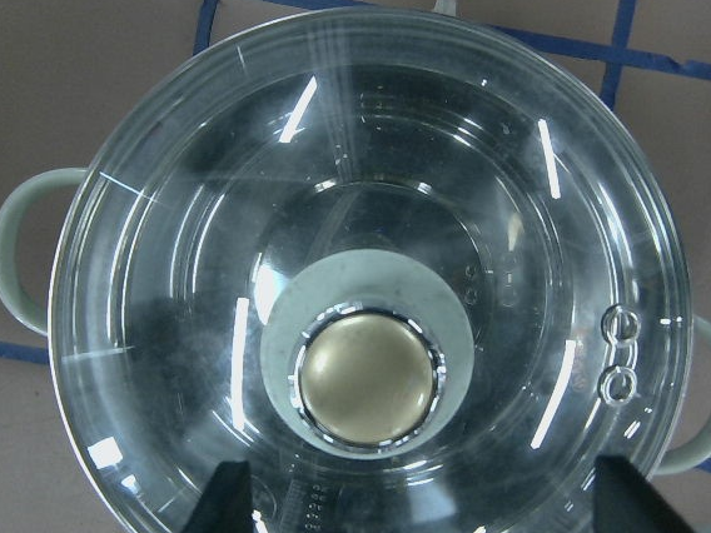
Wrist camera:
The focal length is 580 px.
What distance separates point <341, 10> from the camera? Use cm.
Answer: Maybe 20.7 centimeters.
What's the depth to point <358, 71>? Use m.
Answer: Approximately 0.218 meters.
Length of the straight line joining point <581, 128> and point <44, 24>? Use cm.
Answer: Around 31.2 centimeters.
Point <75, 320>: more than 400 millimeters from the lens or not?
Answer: No.
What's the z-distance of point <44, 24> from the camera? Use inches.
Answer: Point <44, 24> sits about 13.6 inches away.
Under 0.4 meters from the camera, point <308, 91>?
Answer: Yes.
